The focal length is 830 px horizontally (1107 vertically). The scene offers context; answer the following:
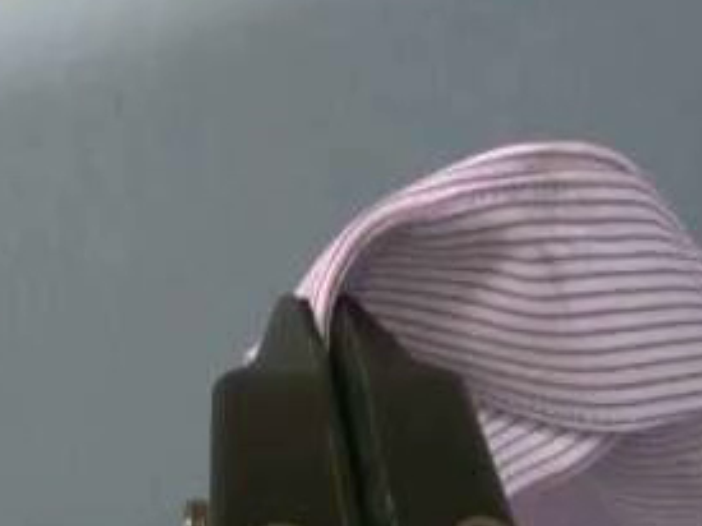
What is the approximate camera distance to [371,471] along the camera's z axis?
0.357 ft

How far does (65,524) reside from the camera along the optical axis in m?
0.555

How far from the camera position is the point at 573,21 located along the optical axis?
0.495 m

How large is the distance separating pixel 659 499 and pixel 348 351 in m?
0.072

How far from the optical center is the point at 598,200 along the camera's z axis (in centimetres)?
15.8

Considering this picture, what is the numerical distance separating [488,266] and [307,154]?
351 millimetres

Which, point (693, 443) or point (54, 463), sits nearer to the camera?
point (693, 443)

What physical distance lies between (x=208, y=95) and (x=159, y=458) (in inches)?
7.43

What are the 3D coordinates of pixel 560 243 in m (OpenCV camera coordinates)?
(0.037, -0.002, 0.157)

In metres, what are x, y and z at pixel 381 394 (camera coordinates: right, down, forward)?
(0.004, 0.014, 0.119)

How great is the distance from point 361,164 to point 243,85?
7.8 cm

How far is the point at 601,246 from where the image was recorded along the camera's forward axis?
15.9cm

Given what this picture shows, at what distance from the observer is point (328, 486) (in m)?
0.106

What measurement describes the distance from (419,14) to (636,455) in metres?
0.350

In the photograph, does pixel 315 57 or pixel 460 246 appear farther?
pixel 315 57

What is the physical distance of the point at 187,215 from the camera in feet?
1.649

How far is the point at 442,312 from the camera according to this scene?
157mm

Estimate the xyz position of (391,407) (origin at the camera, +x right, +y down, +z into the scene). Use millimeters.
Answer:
(5, 15, 117)

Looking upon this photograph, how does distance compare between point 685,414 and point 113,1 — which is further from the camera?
point 113,1

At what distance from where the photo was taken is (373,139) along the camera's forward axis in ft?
1.645

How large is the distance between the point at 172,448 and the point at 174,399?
2.8 cm
